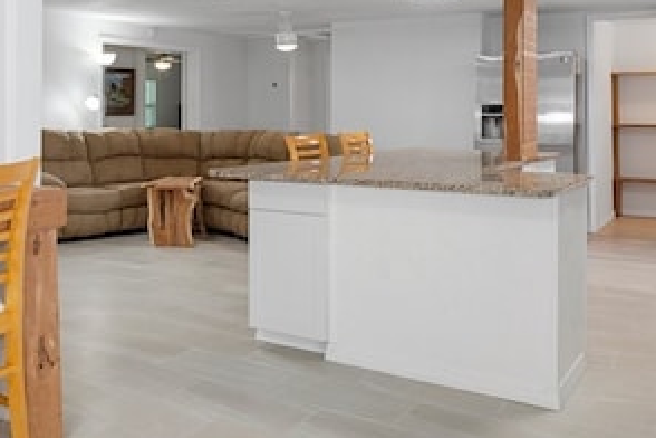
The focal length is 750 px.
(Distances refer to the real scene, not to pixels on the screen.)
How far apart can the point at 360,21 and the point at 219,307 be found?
4.81 metres

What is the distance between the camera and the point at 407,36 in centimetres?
830

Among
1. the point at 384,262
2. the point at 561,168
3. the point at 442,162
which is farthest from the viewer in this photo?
the point at 561,168

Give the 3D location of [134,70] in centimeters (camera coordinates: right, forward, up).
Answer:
(-292, 1085, 224)

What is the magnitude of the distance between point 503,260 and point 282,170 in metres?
1.21

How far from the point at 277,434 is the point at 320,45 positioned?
8735 millimetres

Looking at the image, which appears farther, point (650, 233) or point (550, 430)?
point (650, 233)

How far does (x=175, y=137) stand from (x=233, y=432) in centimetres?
578

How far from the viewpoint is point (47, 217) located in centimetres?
261

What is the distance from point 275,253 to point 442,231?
0.90 meters

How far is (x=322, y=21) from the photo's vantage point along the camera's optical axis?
8316 millimetres

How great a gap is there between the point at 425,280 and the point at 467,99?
16.3ft

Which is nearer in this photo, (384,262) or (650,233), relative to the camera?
(384,262)

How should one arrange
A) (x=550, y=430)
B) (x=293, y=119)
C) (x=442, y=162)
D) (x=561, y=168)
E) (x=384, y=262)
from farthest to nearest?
(x=293, y=119), (x=561, y=168), (x=442, y=162), (x=384, y=262), (x=550, y=430)

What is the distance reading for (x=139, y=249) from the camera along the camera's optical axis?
251 inches

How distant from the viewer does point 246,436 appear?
2.86m

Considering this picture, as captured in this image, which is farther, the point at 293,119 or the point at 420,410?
the point at 293,119

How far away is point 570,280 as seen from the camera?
11.2 ft

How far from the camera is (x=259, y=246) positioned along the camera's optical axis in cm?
389

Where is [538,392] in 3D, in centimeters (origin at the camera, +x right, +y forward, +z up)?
(84, 326, -69)

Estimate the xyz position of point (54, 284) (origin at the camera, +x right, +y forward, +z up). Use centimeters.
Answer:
(-101, 270, -24)

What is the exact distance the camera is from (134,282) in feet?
17.0

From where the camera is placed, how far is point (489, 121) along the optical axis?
7840 mm
